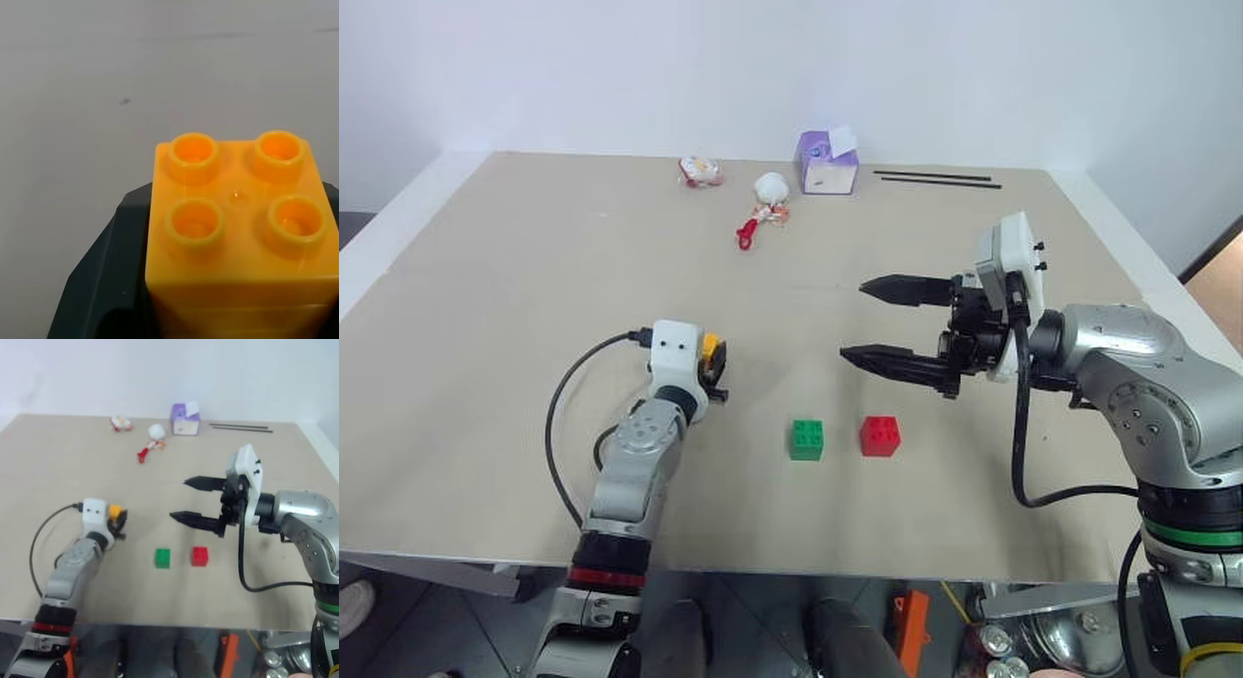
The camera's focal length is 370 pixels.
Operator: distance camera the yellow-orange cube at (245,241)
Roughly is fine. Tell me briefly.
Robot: Close to 6 cm.
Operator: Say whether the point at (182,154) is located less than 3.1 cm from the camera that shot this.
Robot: no
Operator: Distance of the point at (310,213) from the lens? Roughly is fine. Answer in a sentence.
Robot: The camera is 6 cm from the point at (310,213).
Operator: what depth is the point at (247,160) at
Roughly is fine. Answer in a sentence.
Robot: The depth is 8 cm.
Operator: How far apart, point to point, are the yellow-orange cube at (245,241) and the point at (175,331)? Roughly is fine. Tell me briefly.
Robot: Roughly 2 cm in a straight line.
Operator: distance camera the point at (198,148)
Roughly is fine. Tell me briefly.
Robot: Roughly 8 cm.
